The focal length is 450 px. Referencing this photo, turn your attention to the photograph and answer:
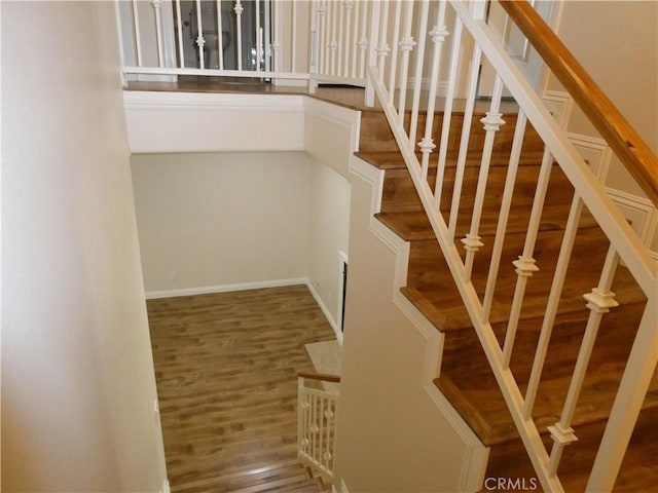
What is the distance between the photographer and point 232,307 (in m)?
6.66

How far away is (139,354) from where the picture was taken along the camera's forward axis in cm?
224

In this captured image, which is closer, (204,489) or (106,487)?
(106,487)

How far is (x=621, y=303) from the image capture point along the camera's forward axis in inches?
69.9

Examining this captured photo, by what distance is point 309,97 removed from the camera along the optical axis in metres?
2.78

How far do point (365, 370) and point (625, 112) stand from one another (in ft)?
5.86

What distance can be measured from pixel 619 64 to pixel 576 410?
67.9 inches

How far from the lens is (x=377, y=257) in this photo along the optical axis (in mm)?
2029

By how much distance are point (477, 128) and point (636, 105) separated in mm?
733

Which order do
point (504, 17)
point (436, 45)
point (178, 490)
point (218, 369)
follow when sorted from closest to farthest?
point (436, 45)
point (504, 17)
point (178, 490)
point (218, 369)

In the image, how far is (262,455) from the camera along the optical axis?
4.27 meters

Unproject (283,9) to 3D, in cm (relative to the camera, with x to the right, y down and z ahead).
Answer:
(-38, -199, 382)

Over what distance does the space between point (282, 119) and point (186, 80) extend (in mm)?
1643

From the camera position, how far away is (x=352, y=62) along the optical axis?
249 cm

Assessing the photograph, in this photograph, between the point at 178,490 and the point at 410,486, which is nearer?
the point at 410,486

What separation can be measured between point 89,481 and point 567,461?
1431 mm

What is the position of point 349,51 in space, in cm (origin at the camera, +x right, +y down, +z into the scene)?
(11, -106, 246)

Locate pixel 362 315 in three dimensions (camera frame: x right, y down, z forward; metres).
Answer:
(0.17, 0.35, 2.26)

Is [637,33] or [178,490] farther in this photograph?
[178,490]

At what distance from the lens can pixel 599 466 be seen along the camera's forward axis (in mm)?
1080

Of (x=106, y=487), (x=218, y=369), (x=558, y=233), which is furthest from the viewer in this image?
(x=218, y=369)

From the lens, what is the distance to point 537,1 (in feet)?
9.66

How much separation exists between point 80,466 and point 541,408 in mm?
1348
